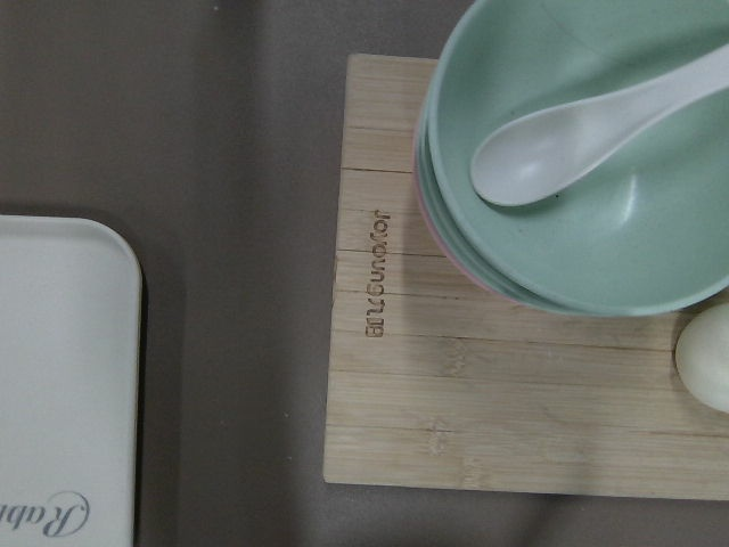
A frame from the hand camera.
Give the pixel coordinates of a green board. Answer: not in the image
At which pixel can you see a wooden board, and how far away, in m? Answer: (x=457, y=375), 0.298 m
